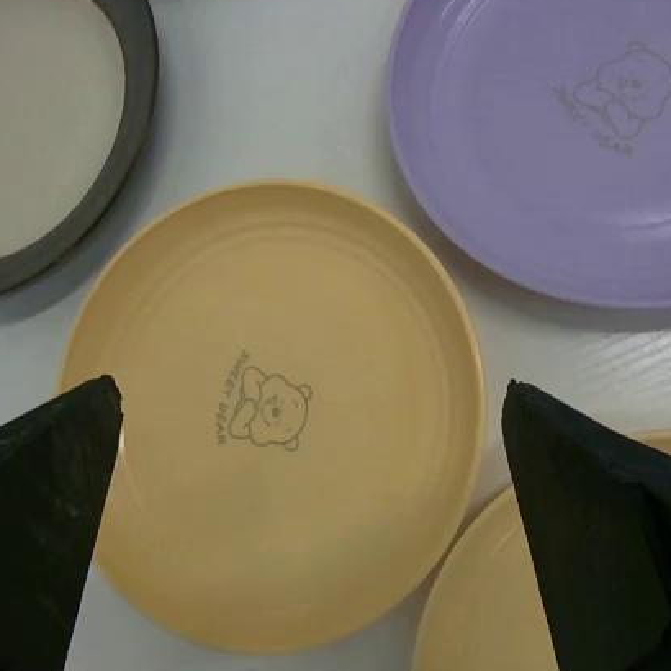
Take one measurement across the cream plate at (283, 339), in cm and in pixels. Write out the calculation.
Real size ≈ 19.6 cm
Edge pixels: (235, 188), (324, 641)
Size in the image = √((324 - 235)² + (641 - 188)²) = 462 px
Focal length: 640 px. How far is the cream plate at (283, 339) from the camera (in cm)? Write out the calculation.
Distance from the camera = focal length · real size / size in the image = 640 · 19.6 / 462 = 27.2 cm
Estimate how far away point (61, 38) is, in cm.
37.3
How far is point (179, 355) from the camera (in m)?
0.306
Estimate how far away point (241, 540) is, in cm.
28.1
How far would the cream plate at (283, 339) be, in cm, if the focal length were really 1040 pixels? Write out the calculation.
Distance from the camera = focal length · real size / size in the image = 1040 · 19.6 / 462 = 44.1 cm
